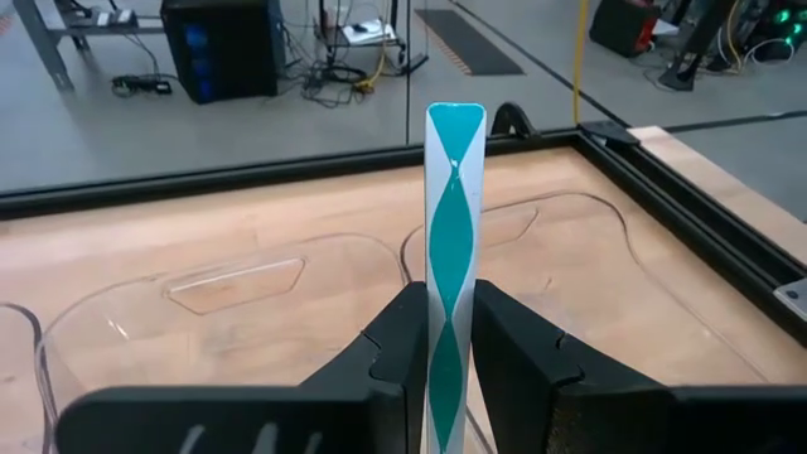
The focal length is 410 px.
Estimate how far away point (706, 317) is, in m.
0.365
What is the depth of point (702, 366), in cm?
32.6
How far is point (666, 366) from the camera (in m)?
0.322
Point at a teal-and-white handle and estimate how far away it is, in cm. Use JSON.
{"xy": [454, 189], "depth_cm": 9.1}
